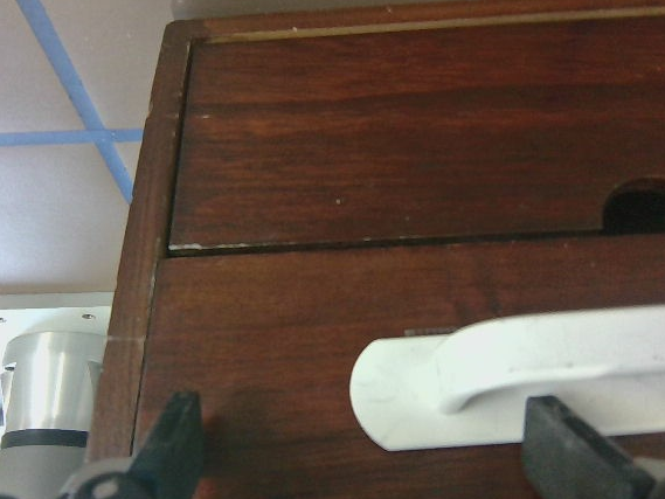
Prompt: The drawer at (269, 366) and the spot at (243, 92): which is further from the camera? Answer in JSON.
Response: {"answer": "spot at (243, 92)"}

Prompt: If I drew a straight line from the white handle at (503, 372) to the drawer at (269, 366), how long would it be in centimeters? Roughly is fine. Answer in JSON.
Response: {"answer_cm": 6}

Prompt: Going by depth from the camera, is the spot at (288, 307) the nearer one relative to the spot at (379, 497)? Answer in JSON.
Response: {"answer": false}

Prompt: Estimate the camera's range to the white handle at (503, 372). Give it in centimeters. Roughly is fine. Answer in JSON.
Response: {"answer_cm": 13}

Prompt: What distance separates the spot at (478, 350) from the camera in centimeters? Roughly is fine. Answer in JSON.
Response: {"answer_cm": 14}

